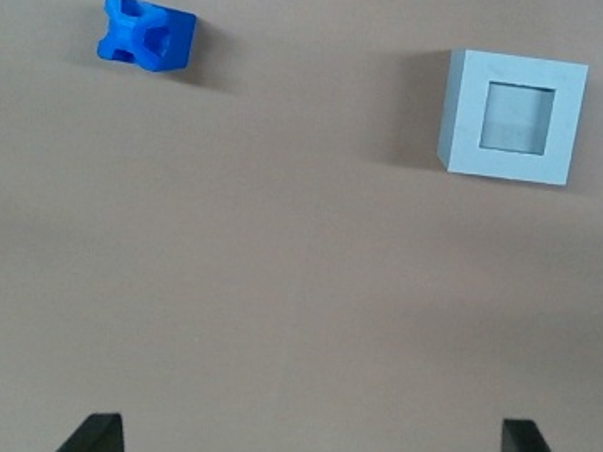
**Question:** the depth at the spot at (230, 327)? [inches]
**Answer:** 23.9 inches.

**Question:** distance camera the spot at (523, 267)
[inches]
**Answer:** 22.4 inches.

**Question:** Estimate how far from the lens the spot at (200, 367) is. [inches]
**Answer:** 24.5 inches.

